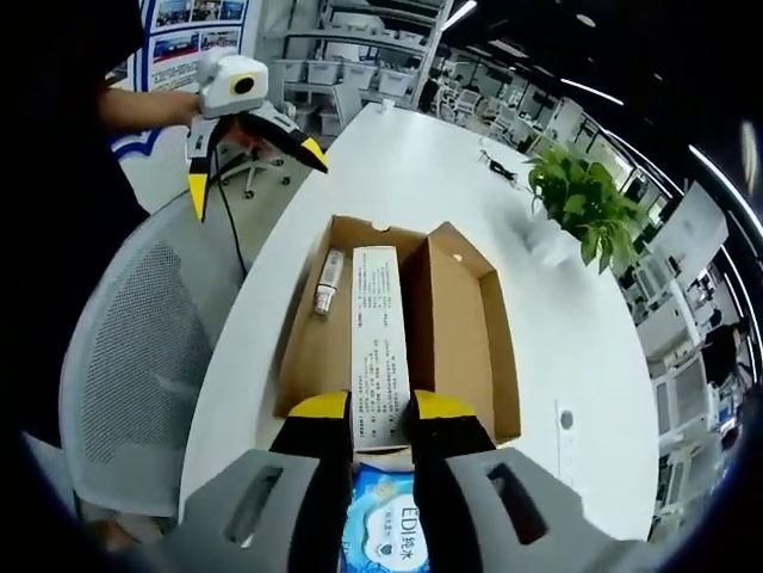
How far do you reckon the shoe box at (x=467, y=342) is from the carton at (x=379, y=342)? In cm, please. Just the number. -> 24.5
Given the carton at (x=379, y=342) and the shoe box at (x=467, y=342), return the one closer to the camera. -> carton
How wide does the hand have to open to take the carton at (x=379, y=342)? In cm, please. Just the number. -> 2.7
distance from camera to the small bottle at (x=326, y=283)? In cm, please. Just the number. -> 36.1
